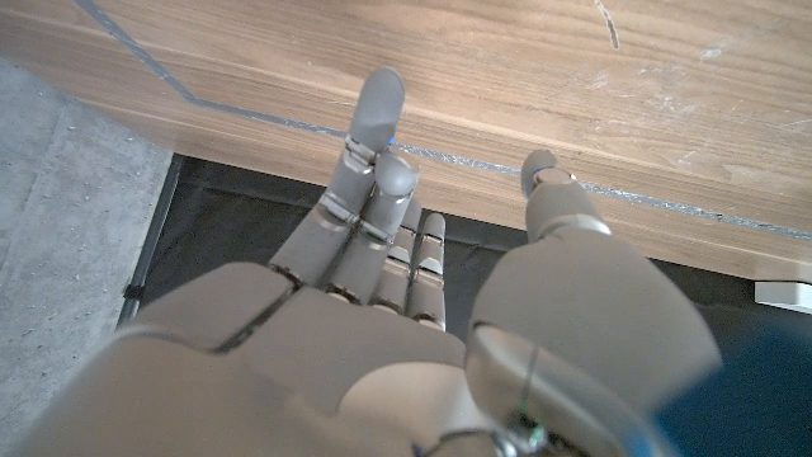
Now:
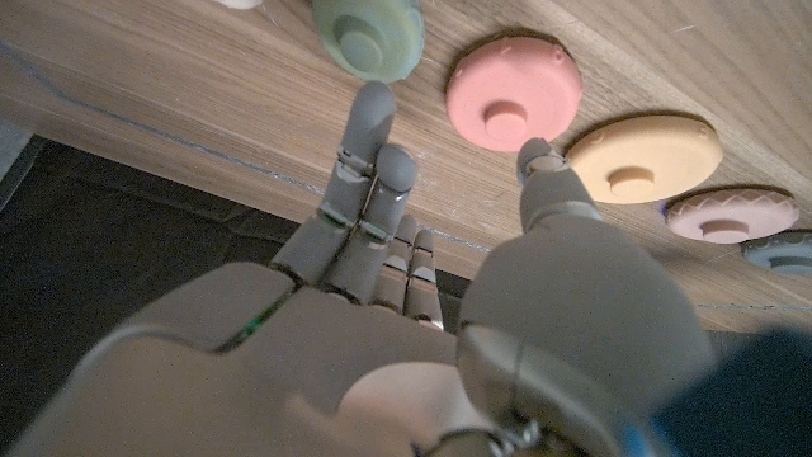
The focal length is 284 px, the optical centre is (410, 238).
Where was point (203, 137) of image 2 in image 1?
[329, 115]
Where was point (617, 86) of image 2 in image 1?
out of view
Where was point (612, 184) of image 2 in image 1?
out of view
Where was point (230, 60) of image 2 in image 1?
out of view
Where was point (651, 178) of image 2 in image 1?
out of view
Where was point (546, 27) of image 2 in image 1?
out of view
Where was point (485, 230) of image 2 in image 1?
[729, 179]
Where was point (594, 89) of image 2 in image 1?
out of view
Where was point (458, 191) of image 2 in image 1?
[737, 114]
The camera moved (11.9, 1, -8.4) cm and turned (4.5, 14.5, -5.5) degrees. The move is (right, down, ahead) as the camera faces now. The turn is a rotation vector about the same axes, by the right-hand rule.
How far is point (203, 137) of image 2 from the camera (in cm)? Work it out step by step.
Same point in image 1: (329, 115)
Lens distortion: small, but non-square pixels can throw off triangulation
Depth by eye: about 37.2 cm
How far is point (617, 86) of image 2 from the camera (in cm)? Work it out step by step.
Same point in image 1: out of view, so can't triangulate
Depth by eye: about 17.1 cm
